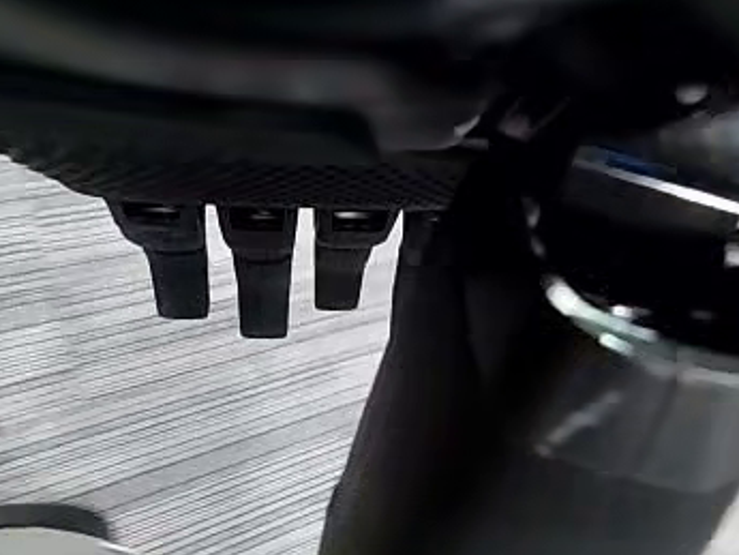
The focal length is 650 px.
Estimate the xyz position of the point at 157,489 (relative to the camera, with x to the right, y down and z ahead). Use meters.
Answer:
(-0.193, 0.193, 0.568)

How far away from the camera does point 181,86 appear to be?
6.4 cm

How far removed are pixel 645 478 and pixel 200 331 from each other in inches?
22.37

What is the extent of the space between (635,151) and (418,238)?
4.5cm

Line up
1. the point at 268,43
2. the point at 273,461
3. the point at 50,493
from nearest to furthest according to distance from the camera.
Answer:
the point at 268,43, the point at 50,493, the point at 273,461

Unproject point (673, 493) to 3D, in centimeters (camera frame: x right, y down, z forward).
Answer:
(3.7, 2.6, 7.9)

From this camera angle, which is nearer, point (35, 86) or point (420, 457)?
point (35, 86)

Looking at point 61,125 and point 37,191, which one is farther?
point 37,191

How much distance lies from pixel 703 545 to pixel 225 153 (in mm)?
78

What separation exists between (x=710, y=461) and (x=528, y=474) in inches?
0.85

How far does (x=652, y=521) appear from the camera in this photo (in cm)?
8.1

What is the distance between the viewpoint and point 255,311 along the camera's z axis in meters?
0.170

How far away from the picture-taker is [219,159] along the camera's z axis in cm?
7.9

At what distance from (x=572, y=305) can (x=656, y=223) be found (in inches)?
0.61

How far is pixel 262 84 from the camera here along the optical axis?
0.063 m

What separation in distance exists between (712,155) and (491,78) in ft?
0.089

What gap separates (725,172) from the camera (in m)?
0.075

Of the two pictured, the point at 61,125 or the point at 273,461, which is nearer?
the point at 61,125

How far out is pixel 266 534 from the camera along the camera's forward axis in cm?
60.3

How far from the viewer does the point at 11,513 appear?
511mm

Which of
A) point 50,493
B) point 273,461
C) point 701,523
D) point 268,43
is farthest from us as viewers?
point 273,461

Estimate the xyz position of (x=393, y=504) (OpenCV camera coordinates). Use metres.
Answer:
(0.004, 0.036, 0.100)

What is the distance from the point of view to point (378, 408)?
0.104 m
